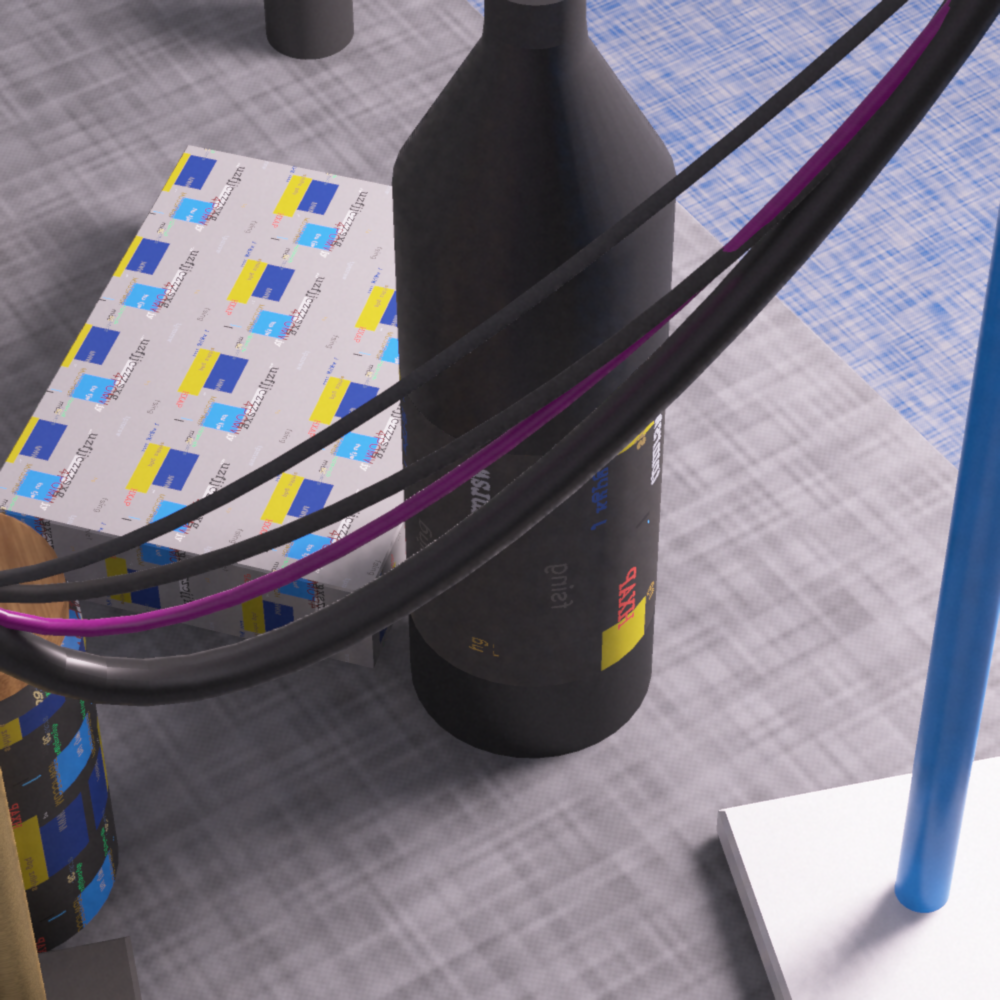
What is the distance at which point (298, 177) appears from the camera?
4.059 feet

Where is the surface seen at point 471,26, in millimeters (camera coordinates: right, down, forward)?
(-13, -211, 1369)

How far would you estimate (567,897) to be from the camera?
41.15 inches

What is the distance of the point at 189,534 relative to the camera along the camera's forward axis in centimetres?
110.4

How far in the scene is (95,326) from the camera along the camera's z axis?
1.178m

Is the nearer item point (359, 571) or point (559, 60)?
point (559, 60)

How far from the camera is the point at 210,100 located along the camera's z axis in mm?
1334

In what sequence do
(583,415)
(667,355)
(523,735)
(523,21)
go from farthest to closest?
(523,735) > (583,415) > (523,21) > (667,355)

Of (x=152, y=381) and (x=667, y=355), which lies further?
(x=152, y=381)

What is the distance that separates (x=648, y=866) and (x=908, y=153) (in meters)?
1.568

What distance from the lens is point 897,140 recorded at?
30.22 inches

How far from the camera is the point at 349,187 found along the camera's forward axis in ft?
4.045

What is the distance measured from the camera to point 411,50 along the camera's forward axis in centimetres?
135.7

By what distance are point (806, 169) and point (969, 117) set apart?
1838mm

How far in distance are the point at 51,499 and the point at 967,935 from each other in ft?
1.193

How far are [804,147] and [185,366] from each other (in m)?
1.451

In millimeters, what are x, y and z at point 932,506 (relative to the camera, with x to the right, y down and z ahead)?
(165, 2, 1168)
